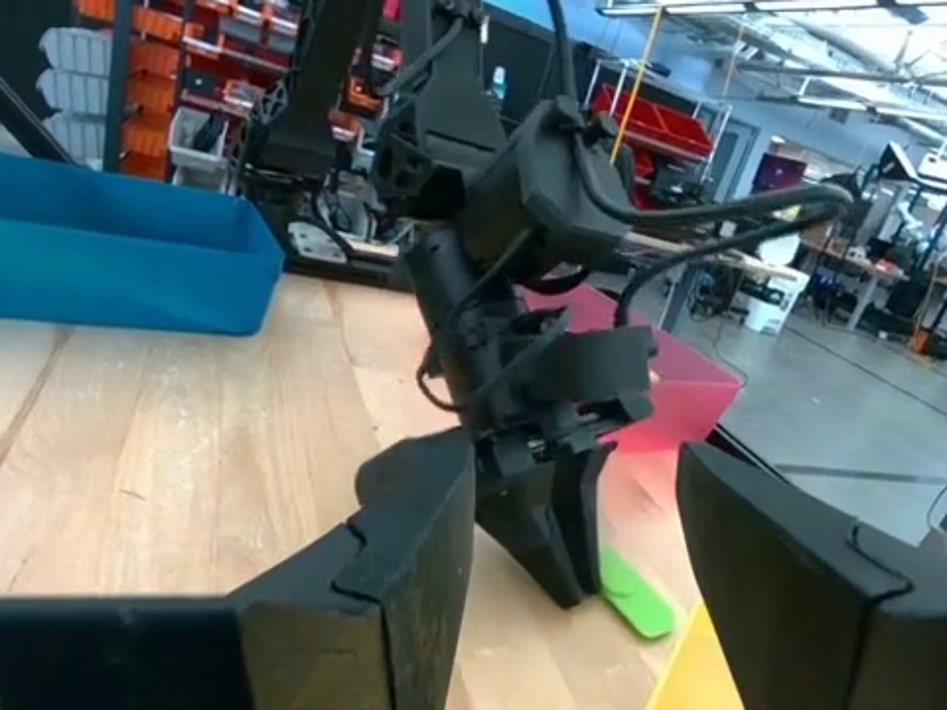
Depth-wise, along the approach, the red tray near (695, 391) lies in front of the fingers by 38.1 cm.
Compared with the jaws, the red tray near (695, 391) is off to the right.
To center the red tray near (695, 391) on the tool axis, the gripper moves 13.8 cm right and 14.8 cm down.
